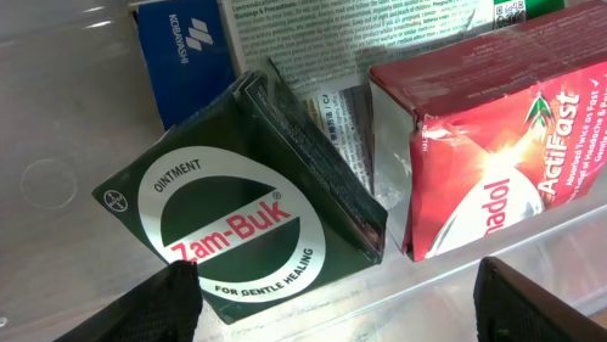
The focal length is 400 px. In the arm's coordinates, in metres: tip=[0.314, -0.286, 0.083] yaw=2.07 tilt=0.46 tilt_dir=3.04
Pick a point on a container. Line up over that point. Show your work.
Container: at (48, 119)
Where the gripper would land: (309, 257)
Error right in the image ≈ -0.090 m
Error up in the image ≈ 0.035 m
Image right, in the arm's axes = (cos(yaw), sin(yaw)) = (cos(2.07), sin(2.07)) = (-0.479, 0.878)
Image up, in the arm's axes = (-sin(yaw), cos(yaw)) = (-0.878, -0.479)
Move = error right * image right + error up * image up = -0.090 * (-0.479, 0.878) + 0.035 * (-0.878, -0.479) = (0.012, -0.096) m
New position = tip + move = (0.314, -0.286) + (0.012, -0.096) = (0.326, -0.382) m
Distance to move = sqrt(0.012^2 + (-0.096)^2) = 0.097 m
Lined up before the move (within 0.02 m)? 0.097 >= 0.02, so no
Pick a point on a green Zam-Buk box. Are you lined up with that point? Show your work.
Green Zam-Buk box: at (242, 200)
Where the gripper would land: (309, 257)
Error right in the image ≈ -0.018 m
Error up in the image ≈ 0.017 m
Image right, in the arm's axes = (cos(yaw), sin(yaw)) = (cos(2.07), sin(2.07)) = (-0.479, 0.878)
Image up, in the arm's axes = (-sin(yaw), cos(yaw)) = (-0.878, -0.479)
Move = error right * image right + error up * image up = -0.018 * (-0.479, 0.878) + 0.017 * (-0.878, -0.479) = (-0.006, -0.024) m
New position = tip + move = (0.314, -0.286) + (-0.006, -0.024) = (0.308, -0.310) m
Distance to move = sqrt((-0.006)^2 + (-0.024)^2) = 0.025 m
Lined up (within 0.02 m)? 0.025 >= 0.02, so no
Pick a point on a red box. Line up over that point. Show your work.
Red box: at (510, 104)
Where the gripper would land: (309, 257)
Error right in the image ≈ 0.052 m
Error up in the image ≈ 0.043 m
Image right, in the arm's axes = (cos(yaw), sin(yaw)) = (cos(2.07), sin(2.07)) = (-0.479, 0.878)
Image up, in the arm's axes = (-sin(yaw), cos(yaw)) = (-0.878, -0.479)
Move = error right * image right + error up * image up = 0.052 * (-0.479, 0.878) + 0.043 * (-0.878, -0.479) = (-0.063, 0.025) m
New position = tip + move = (0.314, -0.286) + (-0.063, 0.025) = (0.251, -0.261) m
Distance to move = sqrt((-0.063)^2 + 0.025^2) = 0.068 m
Lined up before the move (within 0.02 m)? 0.068 >= 0.02, so no
